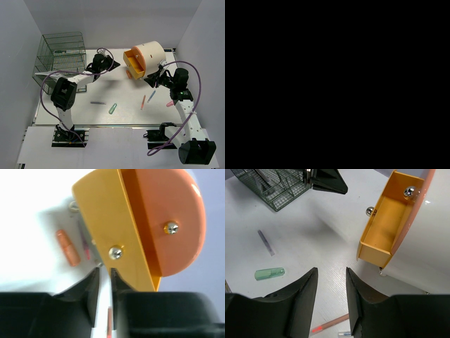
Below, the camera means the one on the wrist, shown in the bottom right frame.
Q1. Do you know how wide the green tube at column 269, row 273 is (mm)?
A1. I'd say 27 mm.

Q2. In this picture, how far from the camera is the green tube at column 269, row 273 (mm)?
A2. I'd estimate 401 mm.

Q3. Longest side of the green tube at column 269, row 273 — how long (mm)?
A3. About 87 mm, I think.

